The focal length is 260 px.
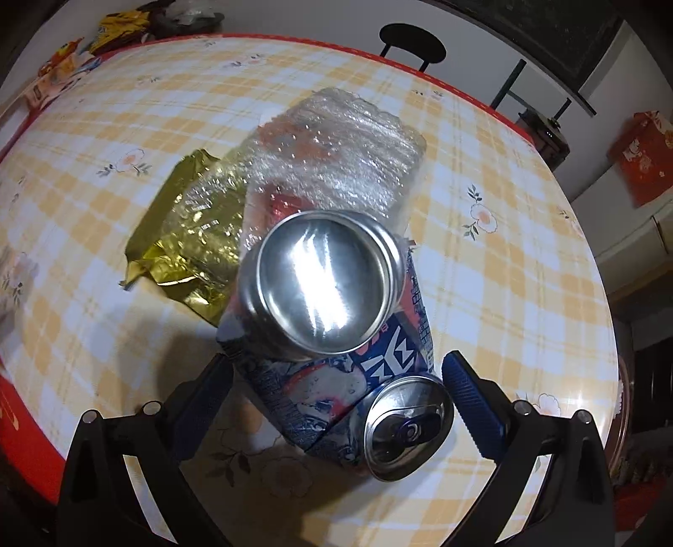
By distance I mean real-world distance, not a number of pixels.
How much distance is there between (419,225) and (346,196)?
0.239 feet

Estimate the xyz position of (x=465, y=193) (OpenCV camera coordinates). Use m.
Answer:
(0.117, -0.078, 0.204)

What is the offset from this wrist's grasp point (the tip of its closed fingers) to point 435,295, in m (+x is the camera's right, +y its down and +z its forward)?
(0.063, -0.027, 0.028)

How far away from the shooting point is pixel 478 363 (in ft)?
0.47

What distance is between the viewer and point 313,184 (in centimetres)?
12.7

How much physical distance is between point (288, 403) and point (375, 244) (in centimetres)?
7.1

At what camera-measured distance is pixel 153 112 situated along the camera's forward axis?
185 mm

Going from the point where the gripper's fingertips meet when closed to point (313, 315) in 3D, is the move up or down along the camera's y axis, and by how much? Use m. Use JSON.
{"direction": "up", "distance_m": 0.026}

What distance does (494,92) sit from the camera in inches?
32.66

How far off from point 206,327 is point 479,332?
16.8 cm

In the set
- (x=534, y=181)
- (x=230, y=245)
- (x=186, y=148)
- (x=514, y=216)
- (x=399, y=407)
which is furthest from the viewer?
(x=534, y=181)

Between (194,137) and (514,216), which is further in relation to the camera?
(514,216)

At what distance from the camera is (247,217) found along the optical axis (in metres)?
0.12

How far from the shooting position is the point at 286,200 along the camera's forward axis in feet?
0.40

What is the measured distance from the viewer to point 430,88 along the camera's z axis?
29.7cm

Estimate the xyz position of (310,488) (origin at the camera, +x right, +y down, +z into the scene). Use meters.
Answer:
(-0.013, 0.108, 0.101)

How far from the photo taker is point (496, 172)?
23.4cm

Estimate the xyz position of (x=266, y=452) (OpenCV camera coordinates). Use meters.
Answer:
(-0.034, 0.087, 0.106)

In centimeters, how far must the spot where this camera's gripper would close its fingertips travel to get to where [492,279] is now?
13.2

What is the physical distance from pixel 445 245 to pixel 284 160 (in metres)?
0.12

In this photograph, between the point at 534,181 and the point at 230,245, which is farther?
the point at 534,181

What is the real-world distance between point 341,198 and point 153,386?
143mm

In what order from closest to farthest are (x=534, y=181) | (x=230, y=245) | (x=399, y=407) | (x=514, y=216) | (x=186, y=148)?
(x=399, y=407) < (x=230, y=245) < (x=186, y=148) < (x=514, y=216) < (x=534, y=181)

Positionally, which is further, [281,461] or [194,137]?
[194,137]

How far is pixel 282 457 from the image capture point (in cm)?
10.6

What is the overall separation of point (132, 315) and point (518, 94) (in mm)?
1522

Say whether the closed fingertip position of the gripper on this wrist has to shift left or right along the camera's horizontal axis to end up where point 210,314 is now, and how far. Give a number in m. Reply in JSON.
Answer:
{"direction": "left", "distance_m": 0.066}
